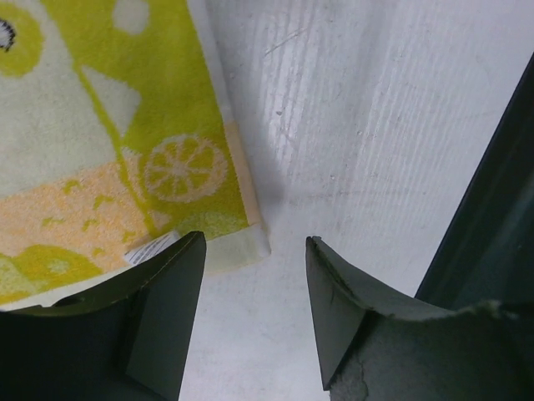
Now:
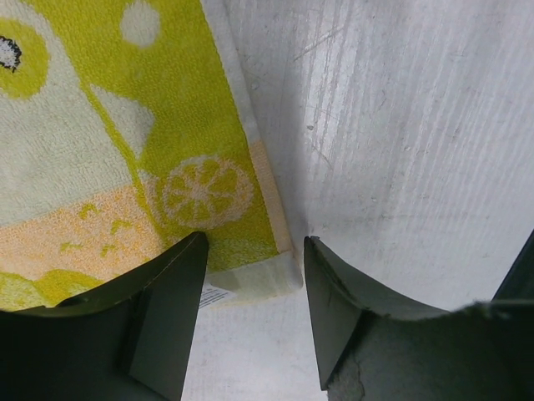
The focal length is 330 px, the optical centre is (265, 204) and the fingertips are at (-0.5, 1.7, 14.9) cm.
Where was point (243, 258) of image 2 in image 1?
[217, 230]
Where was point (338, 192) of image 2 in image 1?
[302, 170]
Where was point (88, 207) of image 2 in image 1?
[72, 183]
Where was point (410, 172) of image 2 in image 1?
[362, 153]
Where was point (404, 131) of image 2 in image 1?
[356, 118]
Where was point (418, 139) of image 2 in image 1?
[368, 125]
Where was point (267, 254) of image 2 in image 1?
[239, 226]
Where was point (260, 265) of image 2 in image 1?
[233, 236]
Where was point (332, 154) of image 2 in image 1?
[297, 136]
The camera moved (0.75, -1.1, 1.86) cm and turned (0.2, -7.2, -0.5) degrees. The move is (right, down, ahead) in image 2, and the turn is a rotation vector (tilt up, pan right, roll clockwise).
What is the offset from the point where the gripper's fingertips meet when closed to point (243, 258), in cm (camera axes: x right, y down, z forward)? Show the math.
Match in image 1: (217, 230)
Lens distortion: small
With the camera's turn undone = (217, 230) rotated by (-0.2, 7.2, 0.5) degrees = (259, 231)
Parallax in y = 231 - 258 = -27 px
Pixels from centre = 231 - 204 = 27 px
Depth = (focal length * move down - pixels from centre * move ahead) / parallax = (330 * (-1.1) - 27 * 1.86) / (-27) = (-363 - 50.22) / (-27) = -413.22 / (-27) = 15.3 cm
Right of the camera = (x - centre x) * depth / focal length = (243 - 265) * 15.3 / 330 = -1.0 cm
Down from the camera = (y - centre y) * depth / focal length = (258 - 204) * 15.3 / 330 = 2.5 cm
Offset = (right, down, depth) - fingertips = (-1.0, 2.5, 15.3) - (-0.5, 1.7, 14.9) = (-0.5, 0.8, 0.4) cm
Is that point where the fingertips would close? yes
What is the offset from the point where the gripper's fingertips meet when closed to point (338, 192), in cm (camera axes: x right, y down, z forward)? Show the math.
Match in image 1: (302, 170)
Lens distortion: small
With the camera's turn undone = (302, 170) rotated by (-0.2, 7.2, 0.5) degrees = (345, 171)
Parallax in y = 171 - 192 = -21 px
Pixels from centre = 171 - 204 = -33 px
Depth = (focal length * move down - pixels from centre * move ahead) / parallax = (330 * (-1.1) - (-33) * 1.86) / (-21) = (-363 - (-61.38)) / (-21) = -301.62 / (-21) = 14.4 cm
Right of the camera = (x - centre x) * depth / focal length = (338 - 265) * 14.4 / 330 = 3.2 cm
Down from the camera = (y - centre y) * depth / focal length = (192 - 204) * 14.4 / 330 = -0.5 cm
Offset = (right, down, depth) - fingertips = (3.2, -0.5, 14.4) - (-0.5, 1.7, 14.9) = (3.7, -2.2, -0.5) cm
Is that point where the fingertips would close? no
